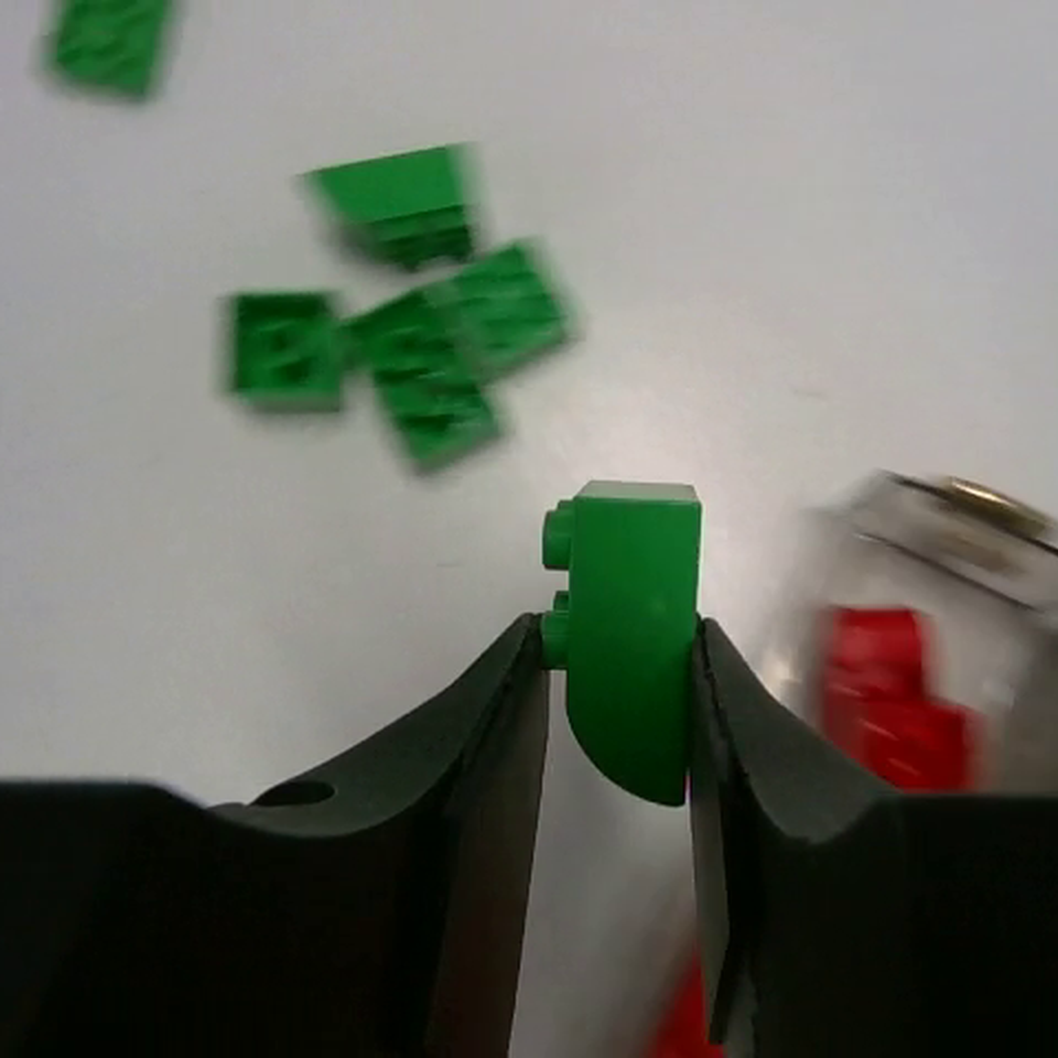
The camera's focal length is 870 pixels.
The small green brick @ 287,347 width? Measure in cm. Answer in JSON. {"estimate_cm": 3.3}
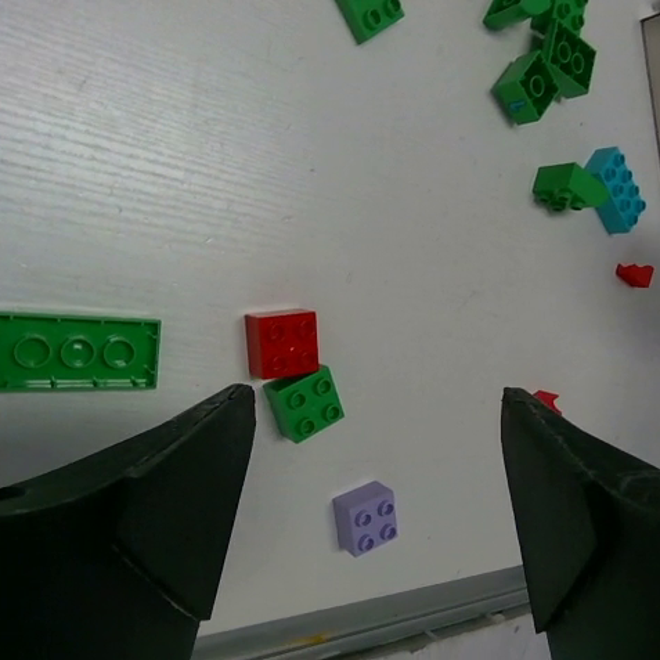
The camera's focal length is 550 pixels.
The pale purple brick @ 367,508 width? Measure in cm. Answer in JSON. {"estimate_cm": 3.6}
